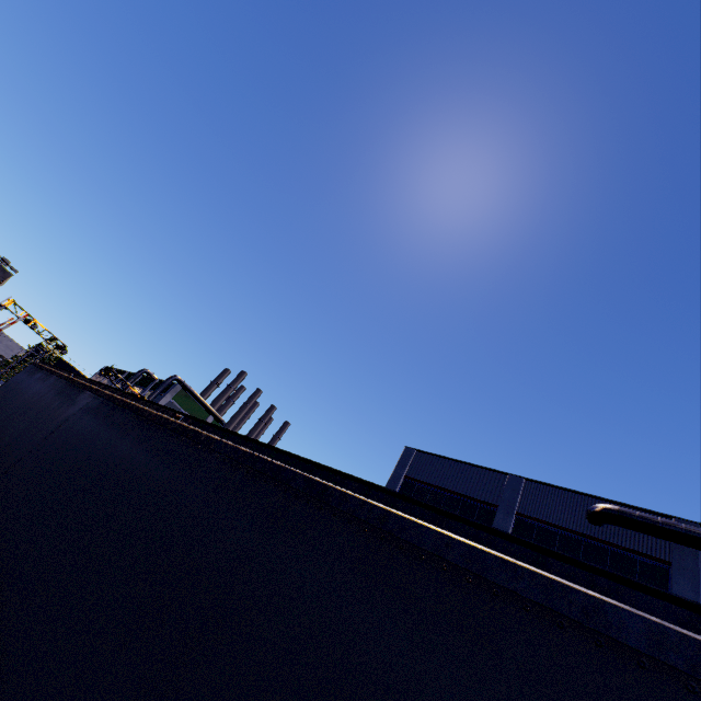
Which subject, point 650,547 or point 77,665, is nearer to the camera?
point 77,665

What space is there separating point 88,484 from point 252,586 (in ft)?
9.27

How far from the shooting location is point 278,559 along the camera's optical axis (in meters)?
2.08

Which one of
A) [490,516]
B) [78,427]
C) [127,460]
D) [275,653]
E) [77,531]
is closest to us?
[275,653]

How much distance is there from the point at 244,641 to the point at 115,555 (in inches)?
62.3

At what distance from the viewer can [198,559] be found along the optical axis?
2.35 metres

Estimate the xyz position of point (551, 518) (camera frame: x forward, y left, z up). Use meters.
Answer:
(20.31, -11.65, -9.74)

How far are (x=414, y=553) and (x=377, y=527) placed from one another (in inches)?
9.9

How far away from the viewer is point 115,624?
2.26 metres

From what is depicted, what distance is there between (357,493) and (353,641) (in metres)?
0.75

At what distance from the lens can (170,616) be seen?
2125 millimetres

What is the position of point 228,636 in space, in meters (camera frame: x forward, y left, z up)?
(1.88, 0.65, -1.53)

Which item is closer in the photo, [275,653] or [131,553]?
[275,653]

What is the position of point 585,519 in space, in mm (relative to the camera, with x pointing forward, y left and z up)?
(19547, -13103, -9437)

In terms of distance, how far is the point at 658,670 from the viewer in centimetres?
116

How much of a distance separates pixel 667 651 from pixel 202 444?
10.8 ft

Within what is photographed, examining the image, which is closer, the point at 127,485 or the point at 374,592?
the point at 374,592

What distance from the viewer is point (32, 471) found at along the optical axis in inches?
184

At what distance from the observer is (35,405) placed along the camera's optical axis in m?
7.04

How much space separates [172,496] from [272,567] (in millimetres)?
1383

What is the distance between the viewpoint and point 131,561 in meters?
2.61

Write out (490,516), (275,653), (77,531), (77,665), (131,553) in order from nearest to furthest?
1. (275,653)
2. (77,665)
3. (131,553)
4. (77,531)
5. (490,516)

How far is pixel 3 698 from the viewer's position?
2219mm
